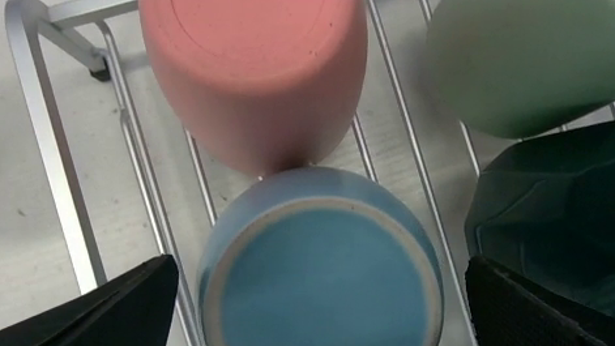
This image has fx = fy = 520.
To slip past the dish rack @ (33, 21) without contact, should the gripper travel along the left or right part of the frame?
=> Right
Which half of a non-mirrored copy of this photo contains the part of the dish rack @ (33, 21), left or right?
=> Left
